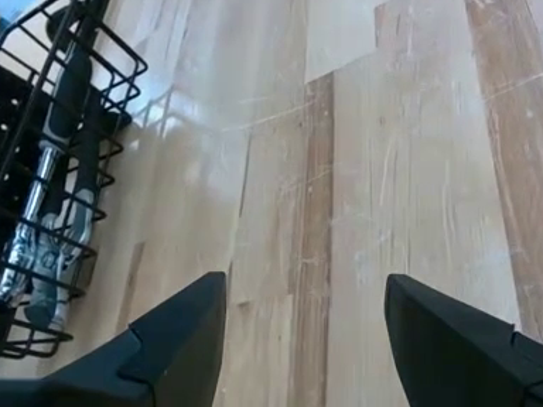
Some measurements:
Q1. the depth at the basket at column 41, row 240 (centimetres)? No need to be exact. Digits only.
A1. 31

Q2. Estimate how far from the lens the surface at column 101, row 257 is. Measure in centimetres. No need to be exact. Digits only.
A2. 32

Q3. The surface at column 132, row 126 further away than the surface at column 27, row 233? Reply YES or NO.
A3. YES

Q4. Guess how far the surface at column 99, row 218 is from the lens. Measure in centimetres. No need to be exact. Digits only.
A4. 33

Q5. how far apart the basket at column 41, row 240 and the surface at column 99, row 218
Measure in centimetres. No need to be exact. Digits only.
A5. 4

Q6. depth from camera for the surface at column 153, row 43
Measure in centimetres. No need to be exact. Digits only.
A6. 43

Q7. Find the real distance, not the image one, between the surface at column 132, row 126 and the surface at column 153, row 43. Measure in centimetres. No need to be exact. Digits only.
A7. 10

Q8. How far is the surface at column 209, row 214 beyond the surface at column 516, row 250 as seen from the camera (centimetres)? No need to be exact. Digits only.
A8. 11

